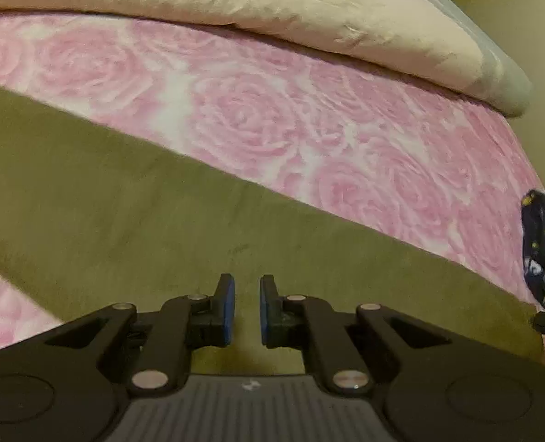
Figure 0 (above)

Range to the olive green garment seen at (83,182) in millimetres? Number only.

211

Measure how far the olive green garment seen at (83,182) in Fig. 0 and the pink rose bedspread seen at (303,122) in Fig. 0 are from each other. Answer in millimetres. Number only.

219

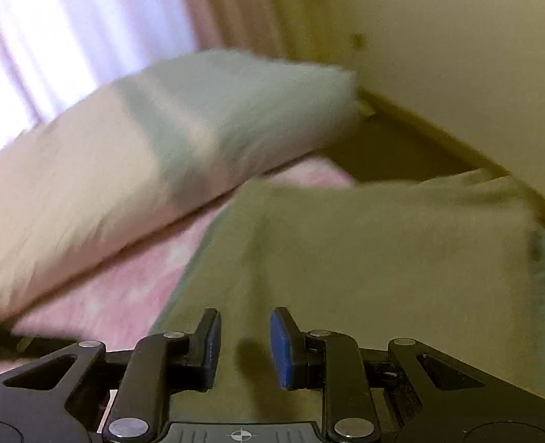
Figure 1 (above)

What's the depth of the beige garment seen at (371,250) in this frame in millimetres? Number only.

193

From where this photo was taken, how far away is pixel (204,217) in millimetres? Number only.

626

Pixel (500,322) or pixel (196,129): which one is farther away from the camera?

pixel (196,129)

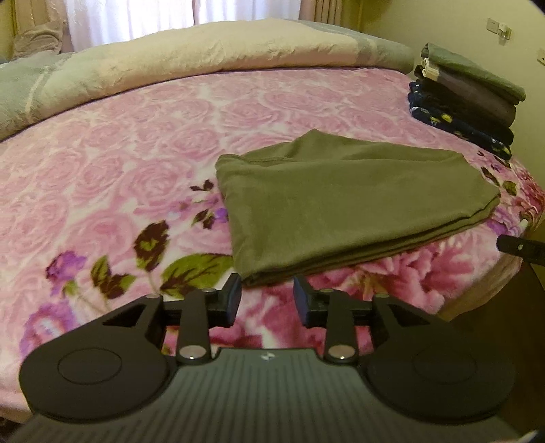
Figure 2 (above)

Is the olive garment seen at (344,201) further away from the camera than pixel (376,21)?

nope

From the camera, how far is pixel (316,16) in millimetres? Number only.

1437

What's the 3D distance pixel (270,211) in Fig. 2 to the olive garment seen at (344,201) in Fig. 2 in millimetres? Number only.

89

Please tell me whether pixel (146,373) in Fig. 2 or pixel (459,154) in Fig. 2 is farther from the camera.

pixel (459,154) in Fig. 2

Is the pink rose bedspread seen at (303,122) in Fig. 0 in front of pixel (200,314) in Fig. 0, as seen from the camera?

nope

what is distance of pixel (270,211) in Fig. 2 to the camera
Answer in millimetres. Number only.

252

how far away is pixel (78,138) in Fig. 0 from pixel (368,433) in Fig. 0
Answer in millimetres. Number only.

257

